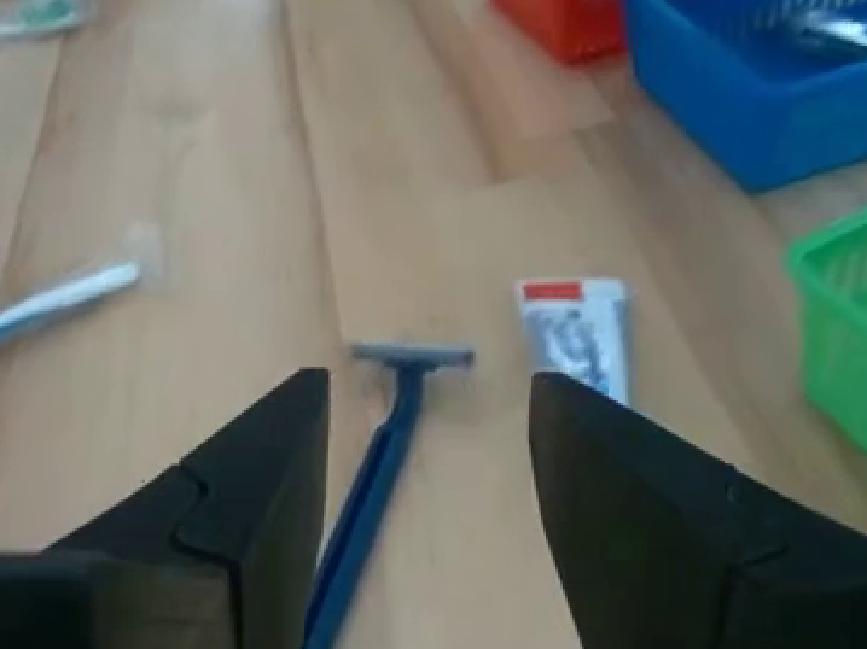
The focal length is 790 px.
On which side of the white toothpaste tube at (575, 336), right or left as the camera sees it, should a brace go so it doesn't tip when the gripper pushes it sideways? right
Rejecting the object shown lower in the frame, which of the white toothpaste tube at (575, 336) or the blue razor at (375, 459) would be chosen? the white toothpaste tube
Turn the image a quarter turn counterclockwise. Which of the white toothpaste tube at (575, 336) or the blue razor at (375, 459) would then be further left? the white toothpaste tube
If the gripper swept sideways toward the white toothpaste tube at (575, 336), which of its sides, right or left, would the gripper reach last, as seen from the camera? right
